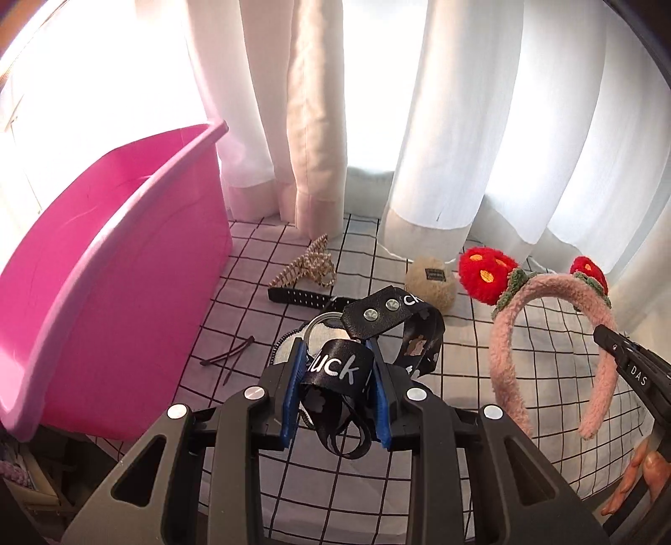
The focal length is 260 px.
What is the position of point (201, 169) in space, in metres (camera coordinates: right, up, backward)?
(-0.136, 0.112, -0.220)

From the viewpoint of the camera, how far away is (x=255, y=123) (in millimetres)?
278

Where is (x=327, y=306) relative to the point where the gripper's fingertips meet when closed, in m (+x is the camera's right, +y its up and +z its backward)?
(-0.009, 0.007, -0.140)

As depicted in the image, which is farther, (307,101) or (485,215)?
(485,215)

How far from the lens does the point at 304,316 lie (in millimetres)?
292

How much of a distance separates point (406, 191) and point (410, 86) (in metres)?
0.14

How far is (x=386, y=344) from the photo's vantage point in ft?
0.90

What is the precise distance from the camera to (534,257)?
1.146ft

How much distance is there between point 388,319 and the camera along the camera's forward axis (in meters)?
0.12

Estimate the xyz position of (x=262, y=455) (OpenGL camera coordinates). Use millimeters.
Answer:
(-69, -164, -194)

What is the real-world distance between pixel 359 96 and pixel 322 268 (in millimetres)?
223

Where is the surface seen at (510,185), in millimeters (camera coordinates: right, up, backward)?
(239, 130, -279)

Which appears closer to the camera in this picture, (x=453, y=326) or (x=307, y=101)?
(x=307, y=101)

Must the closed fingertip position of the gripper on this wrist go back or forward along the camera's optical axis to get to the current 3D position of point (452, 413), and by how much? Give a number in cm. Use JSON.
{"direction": "back", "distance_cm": 6.2}

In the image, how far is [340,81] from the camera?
0.20 m

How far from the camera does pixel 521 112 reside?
0.20 m

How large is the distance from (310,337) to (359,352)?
38mm

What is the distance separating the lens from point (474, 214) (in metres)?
0.27

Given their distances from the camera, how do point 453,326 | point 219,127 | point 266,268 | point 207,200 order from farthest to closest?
point 266,268, point 453,326, point 207,200, point 219,127

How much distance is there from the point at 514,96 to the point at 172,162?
0.37m

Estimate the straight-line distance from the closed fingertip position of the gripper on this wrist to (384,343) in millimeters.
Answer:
157

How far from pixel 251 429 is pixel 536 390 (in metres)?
0.33

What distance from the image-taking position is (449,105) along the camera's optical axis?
0.583 ft

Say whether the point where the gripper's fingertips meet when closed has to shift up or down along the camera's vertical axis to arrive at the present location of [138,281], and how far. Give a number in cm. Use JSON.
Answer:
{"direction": "up", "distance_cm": 3.4}

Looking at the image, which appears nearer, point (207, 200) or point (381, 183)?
point (207, 200)

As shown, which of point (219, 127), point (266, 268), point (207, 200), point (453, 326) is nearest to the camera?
point (219, 127)

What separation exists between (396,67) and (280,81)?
0.14 m
